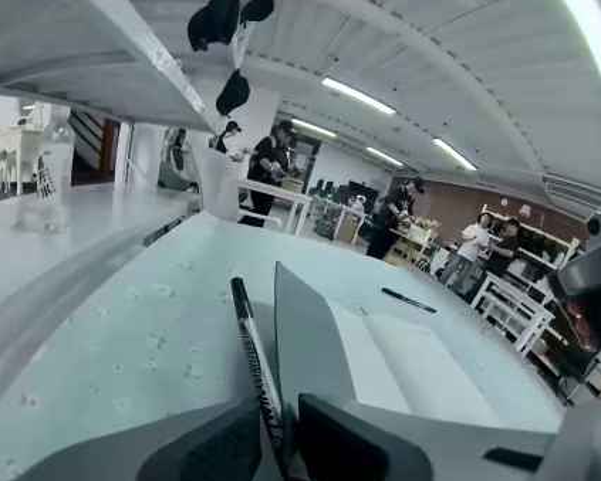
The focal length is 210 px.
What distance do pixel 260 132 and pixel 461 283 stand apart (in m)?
5.304

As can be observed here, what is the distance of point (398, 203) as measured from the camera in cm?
296.5

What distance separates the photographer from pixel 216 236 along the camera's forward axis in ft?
1.476

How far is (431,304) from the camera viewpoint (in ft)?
1.601

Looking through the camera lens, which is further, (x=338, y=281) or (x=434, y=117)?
(x=434, y=117)

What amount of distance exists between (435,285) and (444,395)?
479mm

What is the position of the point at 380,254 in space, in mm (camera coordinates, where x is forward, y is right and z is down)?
(2894, 1093, 172)

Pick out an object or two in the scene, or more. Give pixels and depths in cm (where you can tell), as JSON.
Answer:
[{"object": "black pen", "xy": [250, 348]}, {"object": "cream page", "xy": [419, 362], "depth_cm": 21.8}]

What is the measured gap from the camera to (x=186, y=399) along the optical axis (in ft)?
0.340

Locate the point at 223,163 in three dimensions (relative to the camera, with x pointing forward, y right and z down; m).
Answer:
(1.170, -0.423, -0.449)

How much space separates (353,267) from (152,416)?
1.694 ft

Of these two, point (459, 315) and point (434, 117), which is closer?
point (459, 315)

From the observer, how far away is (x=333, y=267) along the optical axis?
1.621ft

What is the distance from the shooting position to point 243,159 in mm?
2082

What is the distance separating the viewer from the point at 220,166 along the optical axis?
3.700 feet

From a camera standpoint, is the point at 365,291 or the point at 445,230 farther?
the point at 445,230

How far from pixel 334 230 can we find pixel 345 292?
14.755ft

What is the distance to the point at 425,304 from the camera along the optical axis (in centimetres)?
47.2
